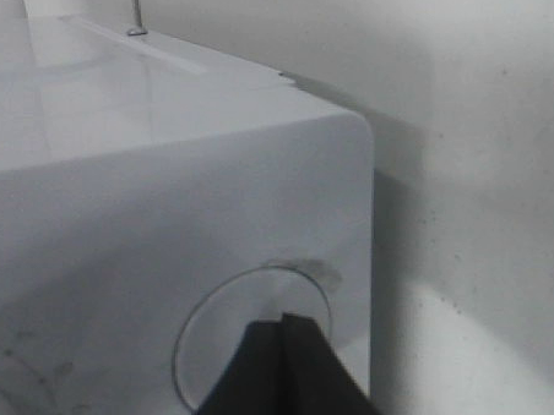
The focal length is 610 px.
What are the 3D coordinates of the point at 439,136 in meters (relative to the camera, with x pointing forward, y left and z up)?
(0.135, -0.036, 0.016)

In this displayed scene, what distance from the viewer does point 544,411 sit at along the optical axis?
12.2 centimetres

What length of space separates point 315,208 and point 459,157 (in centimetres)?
3.3

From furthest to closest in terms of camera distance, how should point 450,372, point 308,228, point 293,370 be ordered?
point 450,372
point 308,228
point 293,370

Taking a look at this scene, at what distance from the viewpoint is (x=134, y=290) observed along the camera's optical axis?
0.372 ft

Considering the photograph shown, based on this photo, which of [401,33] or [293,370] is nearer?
[293,370]

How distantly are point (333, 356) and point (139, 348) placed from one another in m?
0.04

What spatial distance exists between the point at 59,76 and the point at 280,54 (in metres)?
0.07

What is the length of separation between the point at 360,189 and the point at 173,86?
0.06 m

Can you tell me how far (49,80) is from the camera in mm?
169

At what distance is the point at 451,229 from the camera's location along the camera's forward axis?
0.450ft

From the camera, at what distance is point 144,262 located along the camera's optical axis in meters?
0.11

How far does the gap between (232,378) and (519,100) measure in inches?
2.82

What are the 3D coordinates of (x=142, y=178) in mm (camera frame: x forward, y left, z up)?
(109, 24, 5)

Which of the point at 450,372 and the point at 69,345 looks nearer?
the point at 69,345

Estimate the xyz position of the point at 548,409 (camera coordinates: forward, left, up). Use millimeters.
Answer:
(121, -53, -39)

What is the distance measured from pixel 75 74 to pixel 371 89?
0.09 m

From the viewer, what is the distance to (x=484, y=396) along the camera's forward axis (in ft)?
0.45

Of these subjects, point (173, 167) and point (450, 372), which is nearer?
point (173, 167)

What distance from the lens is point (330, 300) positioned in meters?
0.14

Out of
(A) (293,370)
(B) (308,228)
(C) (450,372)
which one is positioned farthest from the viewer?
(C) (450,372)

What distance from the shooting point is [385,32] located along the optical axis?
0.478 feet

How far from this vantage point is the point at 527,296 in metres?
0.12
